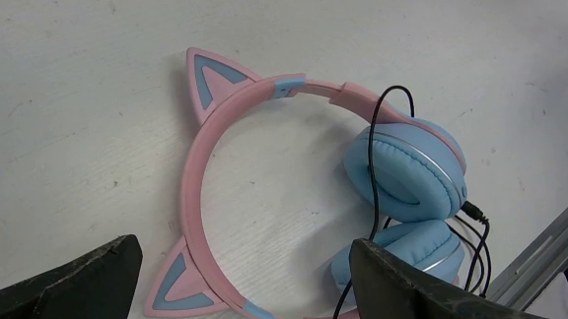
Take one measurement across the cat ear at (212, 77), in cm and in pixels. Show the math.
Physical size ≈ 3.9 cm
Endpoints: (190, 48), (227, 97)
Size in the image = √((227 - 190)² + (97 - 48)²) = 61 px
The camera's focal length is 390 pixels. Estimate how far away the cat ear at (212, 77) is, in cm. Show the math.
Depth = focal length × physical size / size in the image = 390 × 3.9 / 61 = 24.9 cm
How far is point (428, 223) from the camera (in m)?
0.26
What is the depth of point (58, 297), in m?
0.09
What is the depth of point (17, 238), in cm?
22.5
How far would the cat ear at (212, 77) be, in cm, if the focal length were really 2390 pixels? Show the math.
Depth = focal length × physical size / size in the image = 2390 × 3.9 / 61 = 152.8 cm
